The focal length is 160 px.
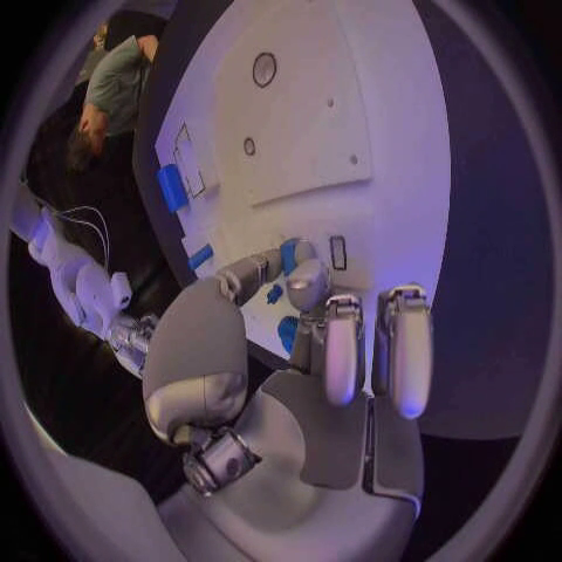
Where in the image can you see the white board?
(351, 105)

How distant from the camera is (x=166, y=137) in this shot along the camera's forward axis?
176 mm

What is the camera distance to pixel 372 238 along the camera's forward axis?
103 mm

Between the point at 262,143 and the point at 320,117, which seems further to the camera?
the point at 262,143

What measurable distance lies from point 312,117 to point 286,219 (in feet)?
0.23

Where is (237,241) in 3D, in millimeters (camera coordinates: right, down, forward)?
(-59, -40, 193)

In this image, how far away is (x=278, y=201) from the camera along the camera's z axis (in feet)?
0.44

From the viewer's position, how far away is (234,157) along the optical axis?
128 millimetres

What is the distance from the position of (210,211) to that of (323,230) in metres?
0.16

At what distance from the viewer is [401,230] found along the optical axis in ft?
0.29

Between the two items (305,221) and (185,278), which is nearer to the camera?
(305,221)

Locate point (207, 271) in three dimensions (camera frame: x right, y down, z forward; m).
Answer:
(-0.140, -0.016, 0.274)

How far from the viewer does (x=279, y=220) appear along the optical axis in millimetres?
142

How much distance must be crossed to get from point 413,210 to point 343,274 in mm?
68

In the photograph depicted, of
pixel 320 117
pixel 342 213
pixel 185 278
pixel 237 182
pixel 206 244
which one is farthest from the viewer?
pixel 185 278

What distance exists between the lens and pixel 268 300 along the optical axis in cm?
18.8

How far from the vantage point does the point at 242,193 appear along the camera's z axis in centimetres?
15.2

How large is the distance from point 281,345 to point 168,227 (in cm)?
37.7
